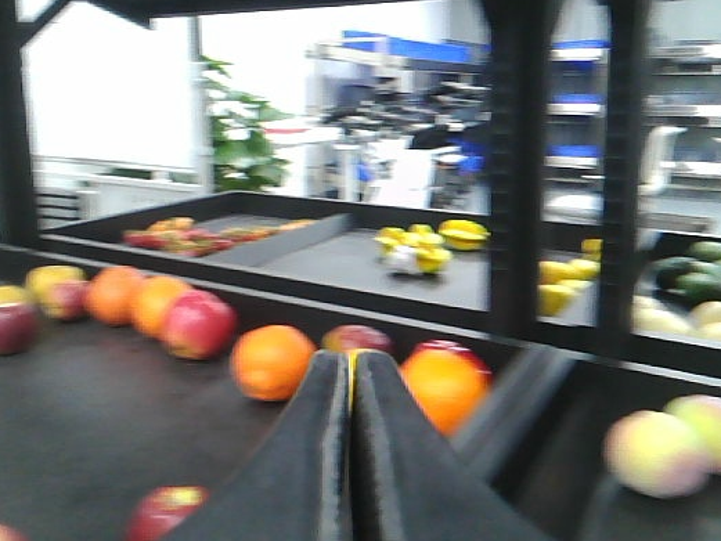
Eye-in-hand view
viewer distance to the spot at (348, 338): 88 centimeters.
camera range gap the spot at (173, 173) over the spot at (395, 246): 57 centimeters.
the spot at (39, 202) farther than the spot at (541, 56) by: 58 centimeters.
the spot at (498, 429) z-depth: 65 centimeters.
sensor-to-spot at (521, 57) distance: 80 centimeters.
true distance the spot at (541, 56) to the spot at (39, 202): 106 centimeters.
